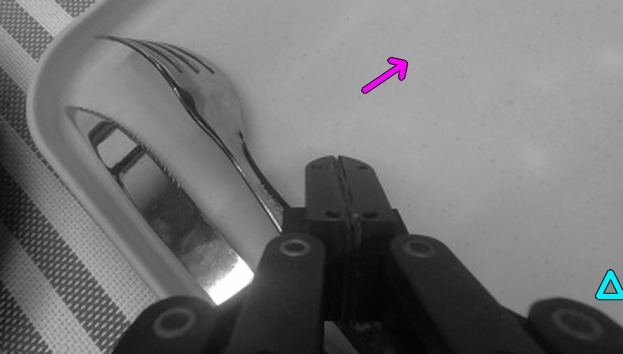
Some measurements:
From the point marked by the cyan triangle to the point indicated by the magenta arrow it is 8.8 cm.
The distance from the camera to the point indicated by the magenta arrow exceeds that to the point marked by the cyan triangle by 2.3 cm.
